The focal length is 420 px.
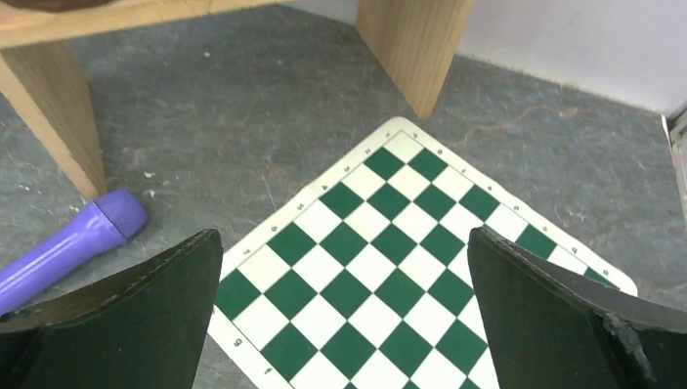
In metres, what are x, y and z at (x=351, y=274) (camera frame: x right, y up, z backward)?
(0.008, -0.078, -0.417)

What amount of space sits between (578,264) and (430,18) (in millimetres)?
310

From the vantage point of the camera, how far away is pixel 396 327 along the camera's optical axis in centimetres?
39.3

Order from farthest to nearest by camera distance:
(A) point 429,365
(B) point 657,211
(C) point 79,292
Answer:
(B) point 657,211 → (A) point 429,365 → (C) point 79,292

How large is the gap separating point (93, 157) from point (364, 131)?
0.298m

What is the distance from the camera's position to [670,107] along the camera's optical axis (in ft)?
1.995

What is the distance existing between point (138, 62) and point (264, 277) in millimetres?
347

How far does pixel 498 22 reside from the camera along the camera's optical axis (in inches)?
23.33

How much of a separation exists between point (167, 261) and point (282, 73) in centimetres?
48.9

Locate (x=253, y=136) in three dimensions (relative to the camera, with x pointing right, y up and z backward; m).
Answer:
(-0.106, 0.069, -0.501)

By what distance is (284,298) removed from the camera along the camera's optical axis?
1.307 feet

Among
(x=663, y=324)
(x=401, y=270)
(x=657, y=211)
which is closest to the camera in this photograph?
(x=663, y=324)

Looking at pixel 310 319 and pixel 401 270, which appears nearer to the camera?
pixel 310 319

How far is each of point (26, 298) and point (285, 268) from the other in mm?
220

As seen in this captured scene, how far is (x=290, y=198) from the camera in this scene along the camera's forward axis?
1.500 ft

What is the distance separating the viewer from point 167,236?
0.423m

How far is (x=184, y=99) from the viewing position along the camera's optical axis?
20.54 inches

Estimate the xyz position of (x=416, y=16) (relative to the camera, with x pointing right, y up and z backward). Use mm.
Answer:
(84, 205, -479)

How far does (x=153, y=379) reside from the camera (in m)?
0.099

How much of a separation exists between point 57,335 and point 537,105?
0.619 m

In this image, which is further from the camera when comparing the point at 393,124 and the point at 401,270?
the point at 393,124

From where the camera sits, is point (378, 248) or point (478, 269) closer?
point (478, 269)

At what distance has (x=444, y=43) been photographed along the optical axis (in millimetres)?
449
